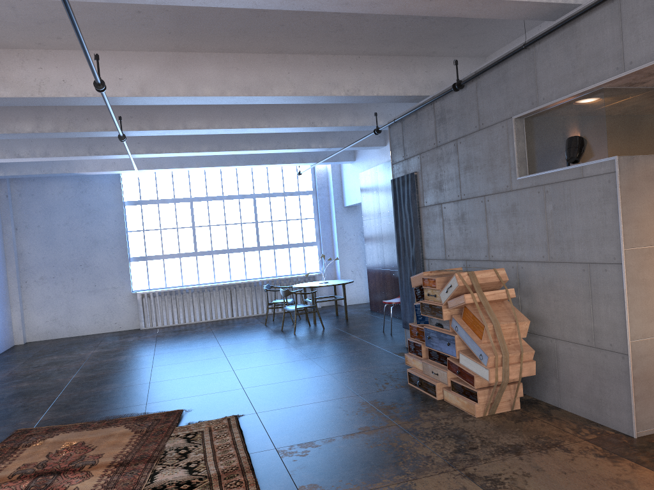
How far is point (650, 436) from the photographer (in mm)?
4315

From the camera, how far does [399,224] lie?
8207 millimetres

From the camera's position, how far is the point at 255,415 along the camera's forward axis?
18.6 ft

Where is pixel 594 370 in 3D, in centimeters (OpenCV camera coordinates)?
(201, 93, 466)

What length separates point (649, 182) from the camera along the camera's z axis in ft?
14.2

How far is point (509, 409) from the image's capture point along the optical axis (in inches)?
204

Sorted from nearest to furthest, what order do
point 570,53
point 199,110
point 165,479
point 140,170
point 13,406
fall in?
point 165,479 < point 570,53 < point 13,406 < point 199,110 < point 140,170

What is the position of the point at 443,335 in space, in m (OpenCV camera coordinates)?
(0.91, 0.77, 5.59)

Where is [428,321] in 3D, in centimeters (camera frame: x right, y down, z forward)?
(83, 69, 603)

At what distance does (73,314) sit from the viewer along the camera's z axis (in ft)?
42.0

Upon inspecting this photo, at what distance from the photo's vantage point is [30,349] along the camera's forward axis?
1136 cm

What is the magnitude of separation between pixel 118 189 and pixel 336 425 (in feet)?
32.7

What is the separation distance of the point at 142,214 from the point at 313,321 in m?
4.92

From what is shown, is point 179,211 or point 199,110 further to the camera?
point 179,211

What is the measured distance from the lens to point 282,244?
14.4 m

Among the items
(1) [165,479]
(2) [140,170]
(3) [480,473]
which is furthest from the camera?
(2) [140,170]

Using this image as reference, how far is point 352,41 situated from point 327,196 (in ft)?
26.7

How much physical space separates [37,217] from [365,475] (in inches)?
447

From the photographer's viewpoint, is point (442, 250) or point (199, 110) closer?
point (442, 250)

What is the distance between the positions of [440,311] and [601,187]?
188cm

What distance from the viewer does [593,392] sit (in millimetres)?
4704

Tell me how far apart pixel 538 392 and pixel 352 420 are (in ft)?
5.91

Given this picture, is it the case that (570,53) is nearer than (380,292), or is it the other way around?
(570,53)
